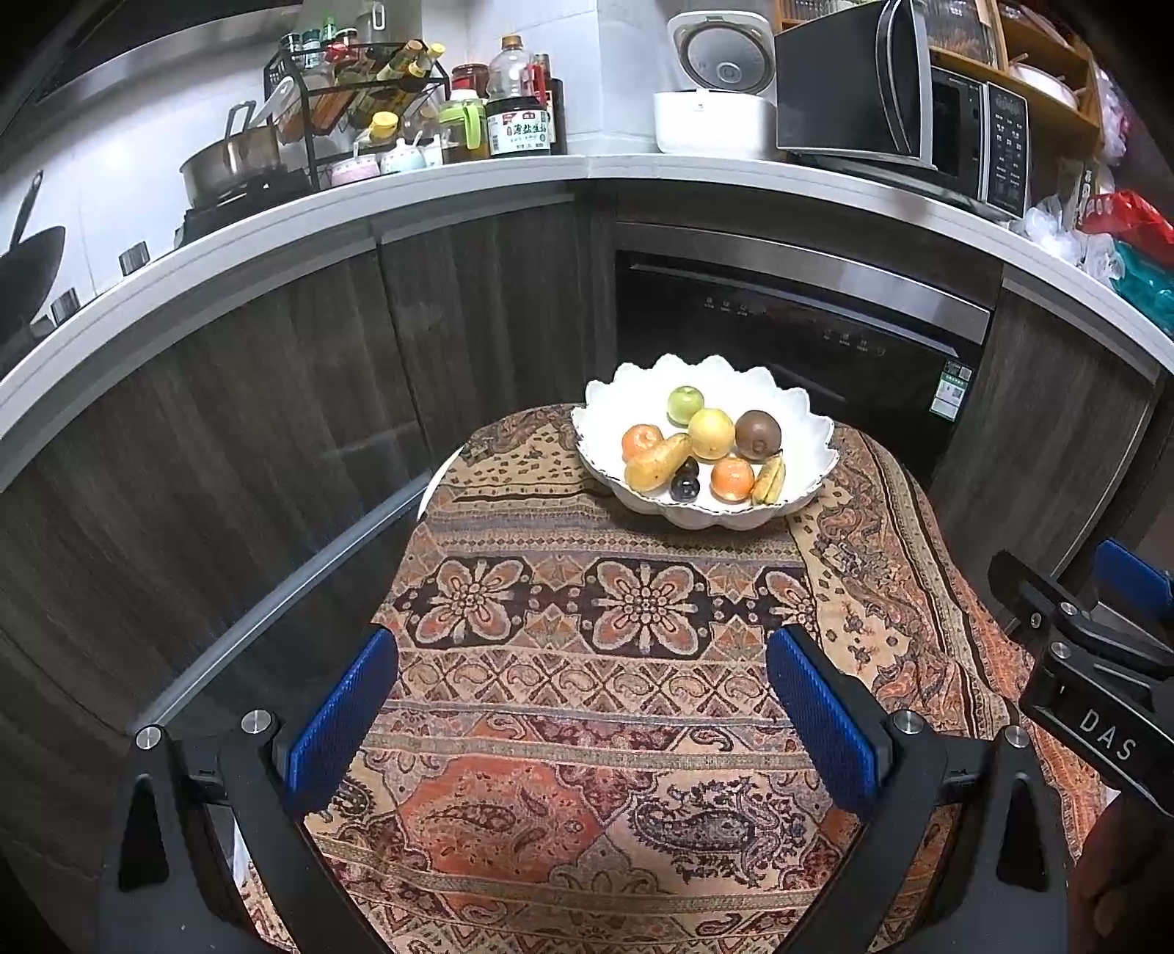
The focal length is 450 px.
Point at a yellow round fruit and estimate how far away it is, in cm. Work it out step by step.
Position in the image: (711, 428)
Edge pixels: (711, 408), (711, 460)
Apparent size = 460 - 408 = 52 px
Physical size ≈ 5.7 cm
Distance from the camera = focal length × physical size / apparent size = 450 × 5.7 / 52 = 49.3 cm
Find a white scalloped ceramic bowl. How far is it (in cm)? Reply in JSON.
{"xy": [637, 392], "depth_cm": 54.7}
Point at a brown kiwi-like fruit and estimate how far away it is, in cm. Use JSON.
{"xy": [756, 432], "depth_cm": 46.4}
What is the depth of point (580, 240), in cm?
66.4
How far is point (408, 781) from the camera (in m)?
0.255
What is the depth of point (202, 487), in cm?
33.4
